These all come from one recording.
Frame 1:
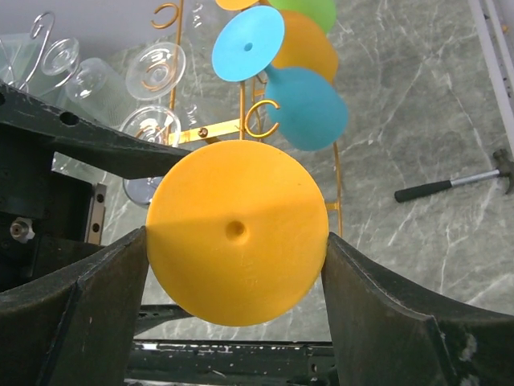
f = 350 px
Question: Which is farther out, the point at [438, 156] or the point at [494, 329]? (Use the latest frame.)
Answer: The point at [438, 156] is further.

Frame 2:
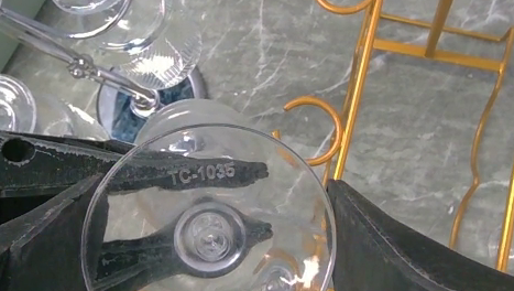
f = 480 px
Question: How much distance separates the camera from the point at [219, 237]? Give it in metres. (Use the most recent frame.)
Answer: Close to 0.131m.

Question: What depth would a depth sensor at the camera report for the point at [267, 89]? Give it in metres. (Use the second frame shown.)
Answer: The depth is 0.593m.

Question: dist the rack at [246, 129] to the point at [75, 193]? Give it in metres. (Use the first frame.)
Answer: I get 0.145m.

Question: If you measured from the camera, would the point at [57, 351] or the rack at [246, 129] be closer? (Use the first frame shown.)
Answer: The closer one is the point at [57, 351].

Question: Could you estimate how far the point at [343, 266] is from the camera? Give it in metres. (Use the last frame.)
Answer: The camera is 0.126m from the point at [343, 266].

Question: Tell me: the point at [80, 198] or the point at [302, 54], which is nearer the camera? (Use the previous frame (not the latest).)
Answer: It looks like the point at [80, 198] is nearer.

